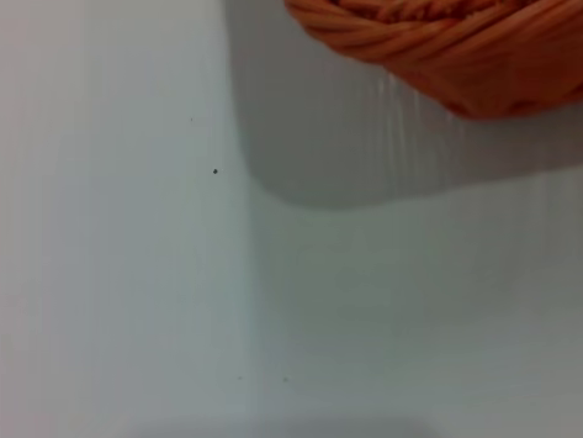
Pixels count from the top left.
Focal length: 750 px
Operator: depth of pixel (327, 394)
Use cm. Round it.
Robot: about 23 cm
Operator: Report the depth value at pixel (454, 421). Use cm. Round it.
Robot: about 22 cm
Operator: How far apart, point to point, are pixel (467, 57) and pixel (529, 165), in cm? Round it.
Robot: about 9 cm
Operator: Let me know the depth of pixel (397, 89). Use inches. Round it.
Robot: about 10 in
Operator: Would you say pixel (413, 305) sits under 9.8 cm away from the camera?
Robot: no
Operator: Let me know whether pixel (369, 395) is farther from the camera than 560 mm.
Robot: no
